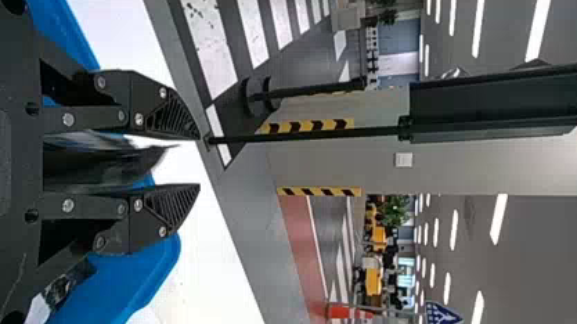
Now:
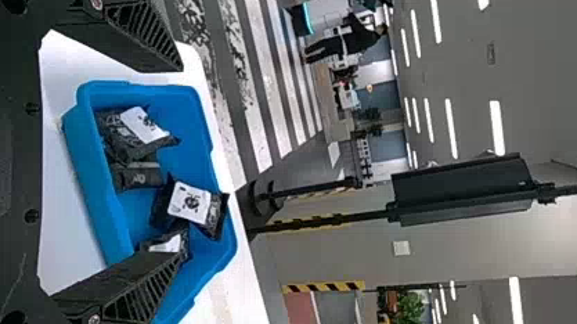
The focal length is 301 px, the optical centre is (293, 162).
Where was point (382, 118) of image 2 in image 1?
[398, 3]
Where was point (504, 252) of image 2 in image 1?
[512, 171]
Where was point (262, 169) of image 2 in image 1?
[256, 64]
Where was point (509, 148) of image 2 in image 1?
[545, 53]
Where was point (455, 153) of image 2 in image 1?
[476, 50]
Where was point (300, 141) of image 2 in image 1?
[303, 29]
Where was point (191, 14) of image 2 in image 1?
out of view
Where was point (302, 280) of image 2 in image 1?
[298, 184]
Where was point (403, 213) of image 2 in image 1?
[417, 132]
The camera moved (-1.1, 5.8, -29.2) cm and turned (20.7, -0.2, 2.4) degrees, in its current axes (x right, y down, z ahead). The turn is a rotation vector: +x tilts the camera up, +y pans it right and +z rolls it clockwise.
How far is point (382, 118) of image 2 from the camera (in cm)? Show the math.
Same point in image 1: (398, 3)
Lens distortion: small
Without the rotation = (398, 3) rotated by (-20.7, 0.2, -2.4) degrees = (384, 121)
Disparity in y = 121 - 118 = 3 px, too small to triangulate
Estimated depth: about 1225.2 cm
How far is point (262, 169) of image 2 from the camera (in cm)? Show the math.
Same point in image 1: (256, 64)
Lens distortion: small
Without the rotation = (256, 64) rotated by (-20.7, 0.2, -2.4) degrees = (257, 178)
Disparity in y = 178 - 169 = 9 px, too small to triangulate
Estimated depth: about 298.2 cm
